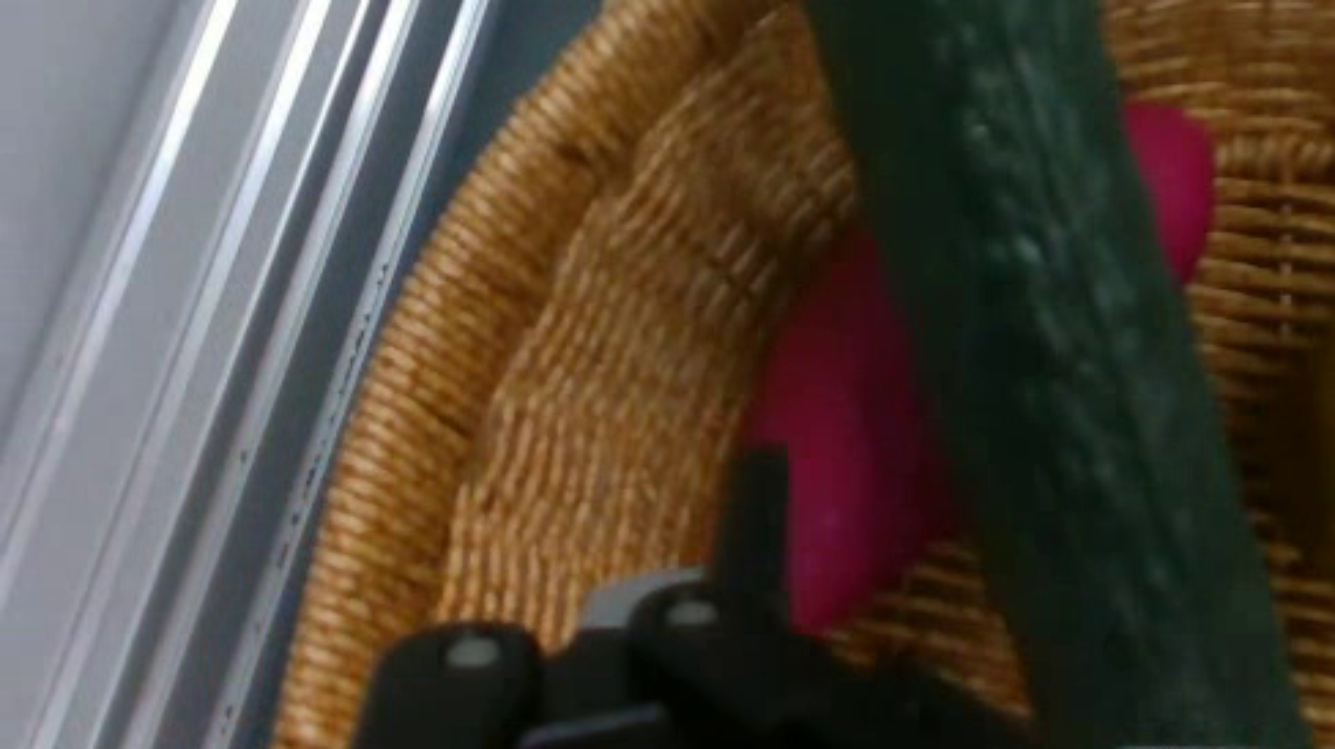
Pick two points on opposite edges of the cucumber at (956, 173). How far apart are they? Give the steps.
Real span ≈ 3.6 cm
Edge pixels: (861, 201), (1119, 127)
Span in the image = √((1119 − 861)² + (201 − 127)²) = 268 px
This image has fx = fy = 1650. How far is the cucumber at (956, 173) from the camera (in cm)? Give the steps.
Distance = focal length × real span / span in the image = 1650 × 3.6 / 268 = 22.2 cm
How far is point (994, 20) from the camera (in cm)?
21.3
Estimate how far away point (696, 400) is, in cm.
29.2
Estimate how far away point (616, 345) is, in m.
0.283
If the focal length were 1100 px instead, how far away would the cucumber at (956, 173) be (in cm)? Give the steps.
Distance = focal length × real span / span in the image = 1100 × 3.6 / 268 = 14.8 cm
